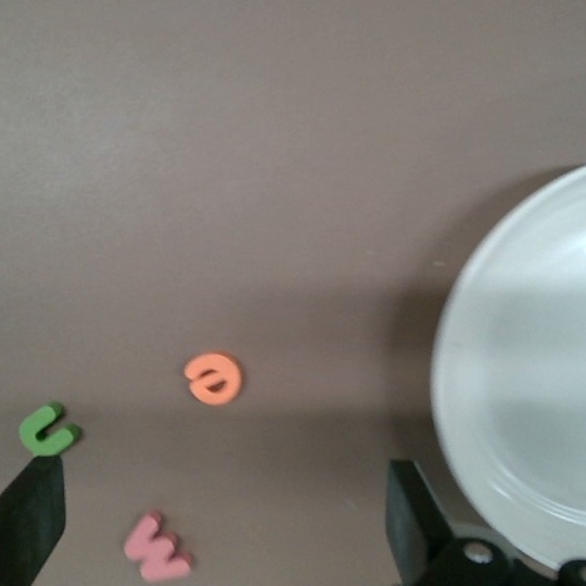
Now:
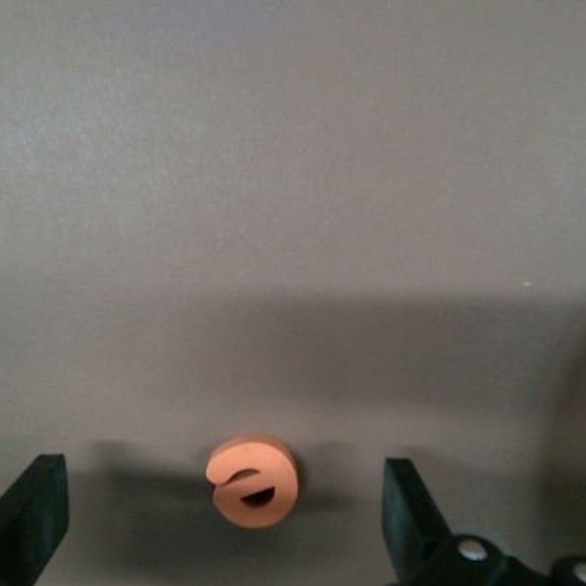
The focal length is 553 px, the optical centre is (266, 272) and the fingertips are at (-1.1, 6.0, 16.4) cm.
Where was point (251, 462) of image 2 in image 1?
[213, 366]
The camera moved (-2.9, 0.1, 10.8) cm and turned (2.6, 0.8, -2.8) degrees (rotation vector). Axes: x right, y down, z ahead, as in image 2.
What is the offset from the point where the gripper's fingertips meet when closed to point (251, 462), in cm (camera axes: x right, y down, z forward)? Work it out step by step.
Same point in image 1: (213, 366)
Lens distortion: small
Without the rotation = (213, 366) rotated by (-2.6, -0.8, 2.8) degrees = (200, 389)
Disparity in y = 389 − 462 = -73 px
Pixels from centre = 389 − 272 = 117 px
Depth = (focal length × move down − pixels from centre × move ahead) / disparity = (553 × 0.1 − 117 × 10.8) / (-73) = (55.3 − 1263.6) / (-73) = -1208.3 / (-73) = 16.6 cm
Right of the camera = (x − centre x) × depth / focal length = (251 − 266) × 16.6 / 553 = -0.5 cm
Down from the camera = (y − centre y) × depth / focal length = (462 − 272) × 16.6 / 553 = 5.7 cm
From the fingertips = (right, down, depth) − fingertips = (-0.5, 5.7, 16.6) − (-1.1, 6.0, 16.4) = (0.6, -0.3, 0.2) cm
If I closed now, would that point be between the fingertips? yes
